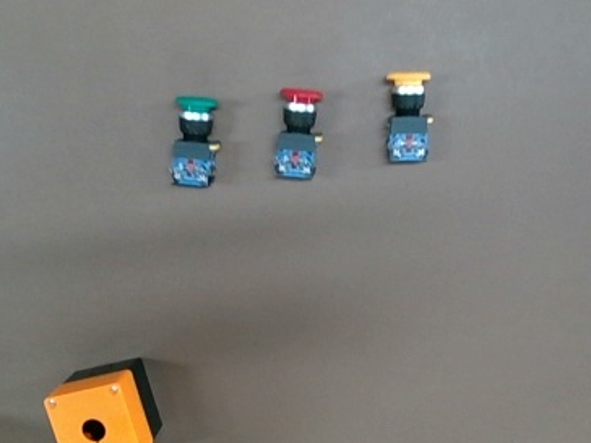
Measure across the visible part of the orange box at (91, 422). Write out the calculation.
Real size ≈ 9.2 cm
Endpoints: (55, 434), (155, 402)
Size in the image = √((155 - 55)² + (434 - 402)²) = 105 px
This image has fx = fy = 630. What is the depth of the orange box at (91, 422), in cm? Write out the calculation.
Depth = focal length × real size / size in the image = 630 × 9.2 / 105 = 55.2 cm
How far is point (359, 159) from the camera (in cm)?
58.2
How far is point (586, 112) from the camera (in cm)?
57.3
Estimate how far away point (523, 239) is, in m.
0.59
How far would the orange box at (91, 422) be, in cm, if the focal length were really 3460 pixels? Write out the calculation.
Depth = focal length × real size / size in the image = 3460 × 9.2 / 105 = 303.2 cm
